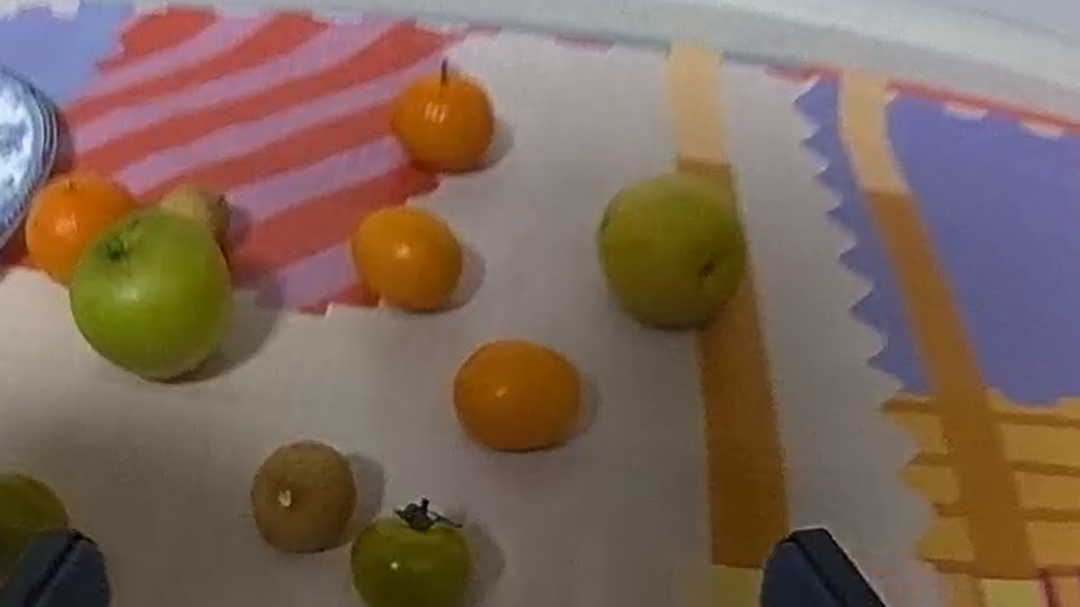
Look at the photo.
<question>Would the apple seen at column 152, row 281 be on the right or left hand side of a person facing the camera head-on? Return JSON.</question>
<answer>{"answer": "right"}</answer>
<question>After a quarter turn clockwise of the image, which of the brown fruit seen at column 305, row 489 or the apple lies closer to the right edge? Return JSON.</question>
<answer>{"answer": "the apple"}</answer>
